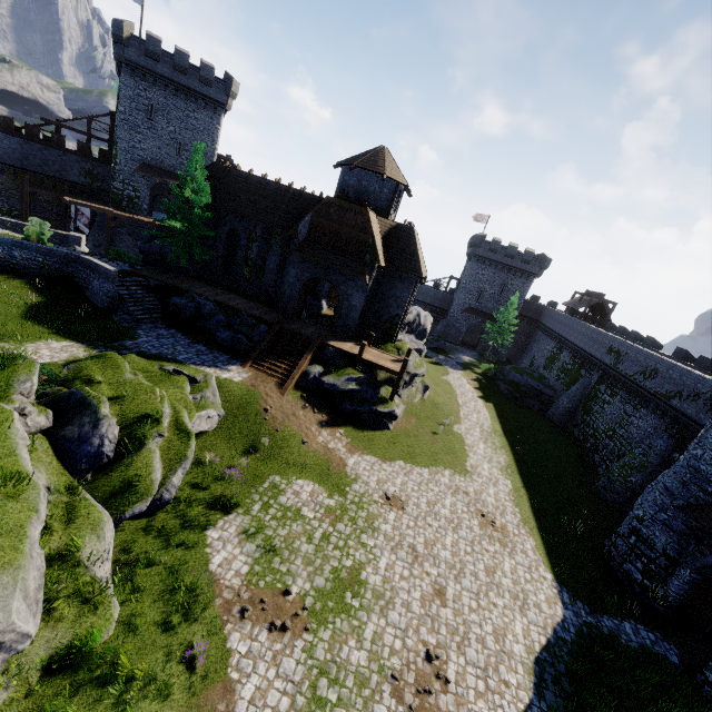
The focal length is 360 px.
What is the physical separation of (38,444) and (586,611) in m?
22.3

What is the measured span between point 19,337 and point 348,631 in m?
18.7

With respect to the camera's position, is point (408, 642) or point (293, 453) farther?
point (293, 453)

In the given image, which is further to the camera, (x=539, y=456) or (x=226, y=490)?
(x=539, y=456)

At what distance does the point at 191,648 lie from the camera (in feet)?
31.2

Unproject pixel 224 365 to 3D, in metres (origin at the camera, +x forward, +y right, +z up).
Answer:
(21.05, -7.79, -0.56)

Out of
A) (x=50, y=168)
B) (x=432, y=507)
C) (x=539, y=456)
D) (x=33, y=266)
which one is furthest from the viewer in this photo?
(x=50, y=168)

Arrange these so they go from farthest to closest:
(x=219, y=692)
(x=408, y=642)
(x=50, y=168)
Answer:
1. (x=50, y=168)
2. (x=408, y=642)
3. (x=219, y=692)

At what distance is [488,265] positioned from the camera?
5541 cm

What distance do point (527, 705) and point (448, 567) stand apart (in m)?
4.59

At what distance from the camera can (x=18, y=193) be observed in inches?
1457

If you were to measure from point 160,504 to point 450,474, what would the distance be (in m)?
15.5

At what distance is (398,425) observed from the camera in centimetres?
2473

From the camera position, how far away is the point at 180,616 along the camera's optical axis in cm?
982

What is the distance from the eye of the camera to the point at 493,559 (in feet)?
53.3

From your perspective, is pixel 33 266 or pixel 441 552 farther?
pixel 33 266

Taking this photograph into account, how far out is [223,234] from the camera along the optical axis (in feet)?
98.1

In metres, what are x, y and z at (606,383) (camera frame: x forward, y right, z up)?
(33.31, 23.47, -2.55)

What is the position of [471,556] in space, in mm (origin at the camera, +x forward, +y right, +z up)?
(15938, 5155, -8990)

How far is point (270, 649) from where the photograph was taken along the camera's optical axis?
33.6 feet

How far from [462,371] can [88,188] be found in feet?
158

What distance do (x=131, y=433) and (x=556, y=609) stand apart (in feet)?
61.1

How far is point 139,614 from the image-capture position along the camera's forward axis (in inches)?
384
